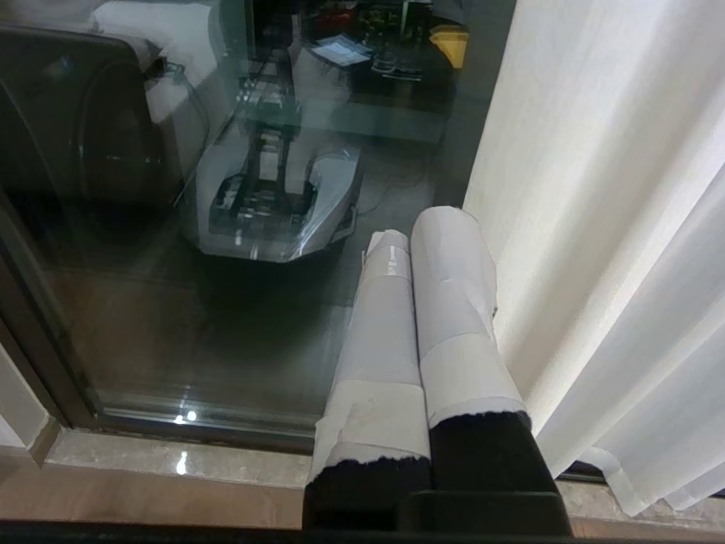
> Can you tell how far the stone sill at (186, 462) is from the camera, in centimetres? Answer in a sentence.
In camera coordinates, the stone sill at (186, 462) has a depth of 116.4 centimetres.
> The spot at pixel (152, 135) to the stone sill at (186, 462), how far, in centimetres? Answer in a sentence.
Measured in 3D, the distance from the spot at pixel (152, 135) to the stone sill at (186, 462) is 82.8 centimetres.
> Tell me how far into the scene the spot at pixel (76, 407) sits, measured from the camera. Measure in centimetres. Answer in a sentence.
From the viewpoint of this photo, the spot at pixel (76, 407) is 115.2 centimetres away.
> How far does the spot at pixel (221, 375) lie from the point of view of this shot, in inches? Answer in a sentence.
The z-distance from the camera to the spot at pixel (221, 375) is 42.0 inches.
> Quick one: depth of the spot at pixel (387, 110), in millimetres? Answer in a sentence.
The distance between the lens and the spot at pixel (387, 110) is 616 millimetres.
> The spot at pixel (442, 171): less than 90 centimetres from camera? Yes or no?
yes
